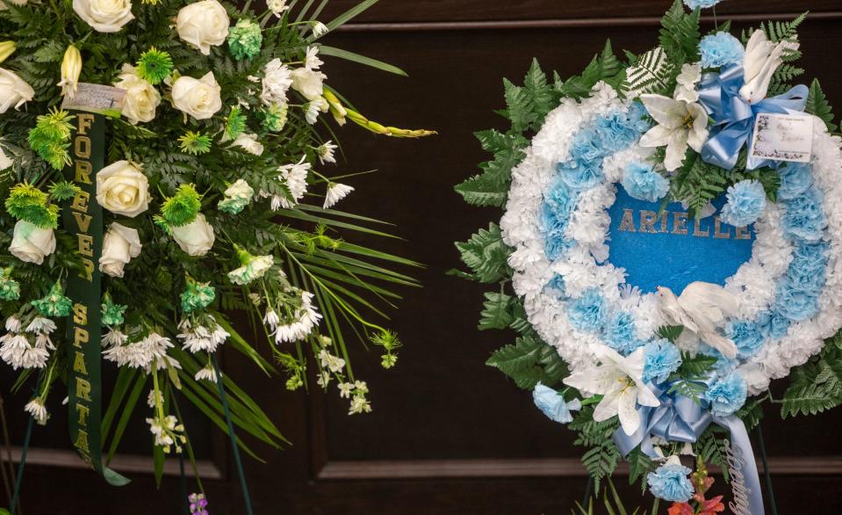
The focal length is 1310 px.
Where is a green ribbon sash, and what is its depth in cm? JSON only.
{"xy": [86, 292], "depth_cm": 176.1}
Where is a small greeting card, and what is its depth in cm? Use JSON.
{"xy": [782, 137], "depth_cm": 185.5}
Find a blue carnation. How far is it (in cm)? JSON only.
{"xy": [804, 217], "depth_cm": 190.5}
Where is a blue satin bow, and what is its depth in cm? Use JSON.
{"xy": [738, 115], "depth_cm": 185.7}
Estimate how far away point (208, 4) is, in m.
1.72
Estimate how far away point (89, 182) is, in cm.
173.7
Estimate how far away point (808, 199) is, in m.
1.90
